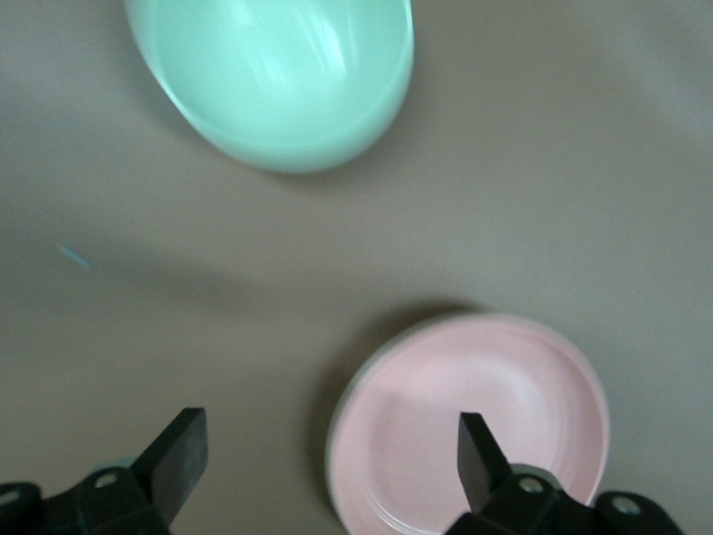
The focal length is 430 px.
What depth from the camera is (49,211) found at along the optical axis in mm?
247

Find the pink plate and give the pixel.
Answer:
(490, 414)

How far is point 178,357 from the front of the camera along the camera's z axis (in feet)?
0.890

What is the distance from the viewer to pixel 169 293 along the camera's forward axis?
0.265 metres

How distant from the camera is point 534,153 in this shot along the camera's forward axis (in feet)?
0.968

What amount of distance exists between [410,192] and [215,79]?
0.133m

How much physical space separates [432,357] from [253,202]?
0.151 metres

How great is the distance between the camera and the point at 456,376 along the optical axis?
0.290 meters

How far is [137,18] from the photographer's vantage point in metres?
0.241

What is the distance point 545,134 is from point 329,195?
0.509 feet

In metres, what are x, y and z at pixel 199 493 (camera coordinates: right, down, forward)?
(-0.107, 0.147, 0.286)

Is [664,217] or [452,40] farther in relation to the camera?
[664,217]

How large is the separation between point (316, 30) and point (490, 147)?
132mm

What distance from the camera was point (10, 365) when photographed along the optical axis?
0.254 meters

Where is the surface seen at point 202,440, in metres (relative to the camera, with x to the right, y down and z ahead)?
(-0.054, 0.058, 0.148)

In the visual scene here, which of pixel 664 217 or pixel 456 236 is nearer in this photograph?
pixel 456 236

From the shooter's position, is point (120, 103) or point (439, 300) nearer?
point (120, 103)

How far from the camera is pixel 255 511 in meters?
0.295
